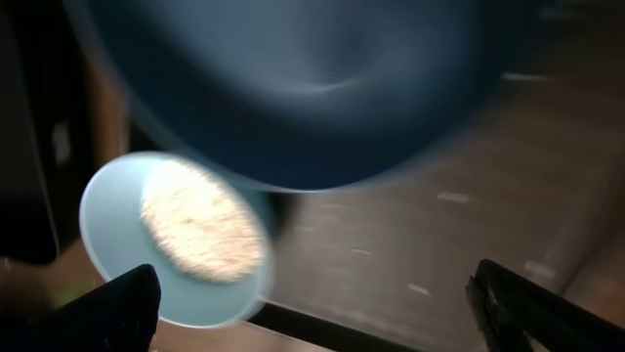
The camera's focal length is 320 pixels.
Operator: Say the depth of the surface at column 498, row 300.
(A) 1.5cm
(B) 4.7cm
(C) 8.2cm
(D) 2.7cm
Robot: C
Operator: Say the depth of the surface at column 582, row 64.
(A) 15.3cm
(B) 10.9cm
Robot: A
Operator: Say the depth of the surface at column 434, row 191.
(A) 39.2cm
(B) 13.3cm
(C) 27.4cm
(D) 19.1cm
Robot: D
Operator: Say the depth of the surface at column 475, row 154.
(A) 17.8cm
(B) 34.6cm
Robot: A
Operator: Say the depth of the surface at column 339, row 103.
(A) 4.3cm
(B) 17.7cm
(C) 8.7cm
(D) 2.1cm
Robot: B
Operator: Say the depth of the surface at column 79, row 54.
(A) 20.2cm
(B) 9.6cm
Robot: A
